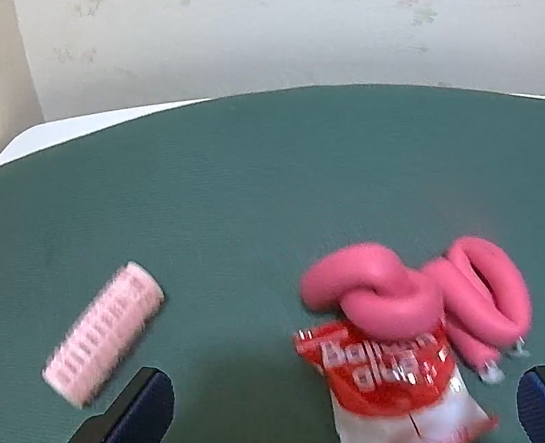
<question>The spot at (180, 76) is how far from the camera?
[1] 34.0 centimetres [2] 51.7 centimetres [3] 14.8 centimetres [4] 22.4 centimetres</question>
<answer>2</answer>
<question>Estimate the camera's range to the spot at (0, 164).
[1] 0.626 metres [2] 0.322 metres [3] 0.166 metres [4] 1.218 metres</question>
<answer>2</answer>
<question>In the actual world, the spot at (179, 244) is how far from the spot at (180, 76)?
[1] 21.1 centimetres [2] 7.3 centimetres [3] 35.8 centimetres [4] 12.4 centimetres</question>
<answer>3</answer>
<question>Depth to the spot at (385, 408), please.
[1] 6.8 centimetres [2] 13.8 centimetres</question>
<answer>2</answer>
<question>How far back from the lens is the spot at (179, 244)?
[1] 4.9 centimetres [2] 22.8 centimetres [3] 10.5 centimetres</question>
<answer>2</answer>
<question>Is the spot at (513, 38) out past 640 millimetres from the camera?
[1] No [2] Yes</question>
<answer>1</answer>
